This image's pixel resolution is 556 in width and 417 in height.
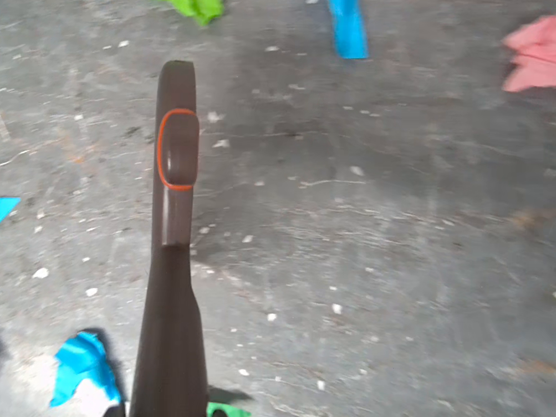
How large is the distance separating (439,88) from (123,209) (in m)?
0.277

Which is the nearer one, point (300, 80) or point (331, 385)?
point (331, 385)

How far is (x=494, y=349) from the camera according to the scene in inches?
12.95

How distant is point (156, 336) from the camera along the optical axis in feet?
0.324

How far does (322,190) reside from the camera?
13.03 inches

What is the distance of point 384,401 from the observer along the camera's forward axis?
0.314 meters

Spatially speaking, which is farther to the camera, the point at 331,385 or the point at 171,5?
the point at 171,5

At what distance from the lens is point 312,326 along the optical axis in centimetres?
31.5

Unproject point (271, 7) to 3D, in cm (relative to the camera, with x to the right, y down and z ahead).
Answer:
(-0.9, -16.8, 34.9)

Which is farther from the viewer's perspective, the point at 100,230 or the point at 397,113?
the point at 397,113

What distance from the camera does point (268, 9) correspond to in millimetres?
348

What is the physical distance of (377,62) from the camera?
0.351 m

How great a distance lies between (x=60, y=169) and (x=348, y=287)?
0.877ft

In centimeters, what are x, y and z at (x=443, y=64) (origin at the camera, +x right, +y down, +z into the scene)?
(12.4, -10.9, 35.6)

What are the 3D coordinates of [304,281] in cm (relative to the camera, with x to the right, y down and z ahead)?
(1.7, 5.6, 31.9)

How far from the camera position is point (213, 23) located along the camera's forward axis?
0.341m

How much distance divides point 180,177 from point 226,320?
0.194 m

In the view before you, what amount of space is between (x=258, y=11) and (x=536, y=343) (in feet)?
1.059

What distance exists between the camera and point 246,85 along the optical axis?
0.337 m

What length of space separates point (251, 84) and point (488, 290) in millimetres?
235

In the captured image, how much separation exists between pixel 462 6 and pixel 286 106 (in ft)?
0.512
